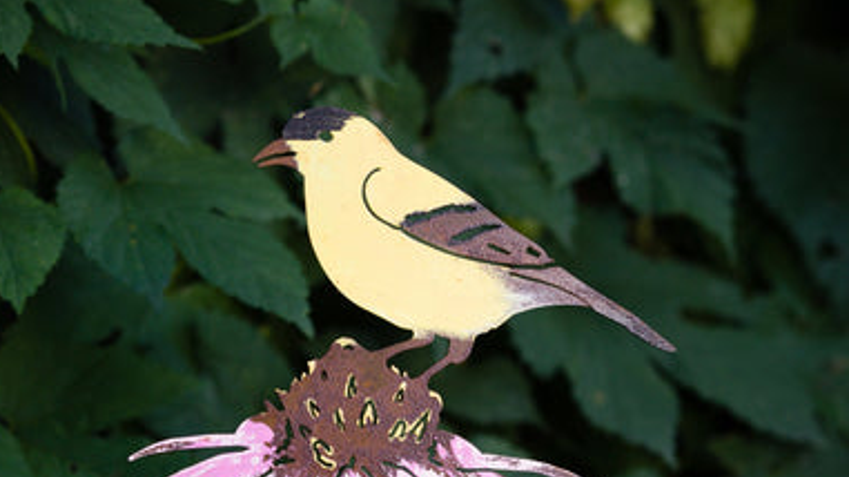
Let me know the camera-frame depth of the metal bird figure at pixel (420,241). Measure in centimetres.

58.6 centimetres

